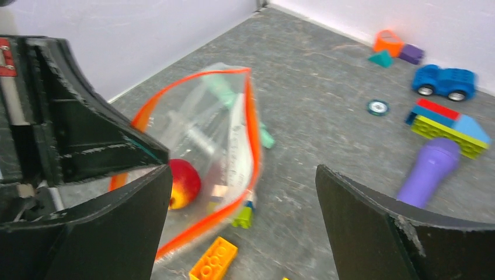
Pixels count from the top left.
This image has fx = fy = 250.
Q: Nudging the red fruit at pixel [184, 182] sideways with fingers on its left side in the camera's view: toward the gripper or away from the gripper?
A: toward the gripper
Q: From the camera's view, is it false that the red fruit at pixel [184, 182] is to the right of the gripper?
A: yes
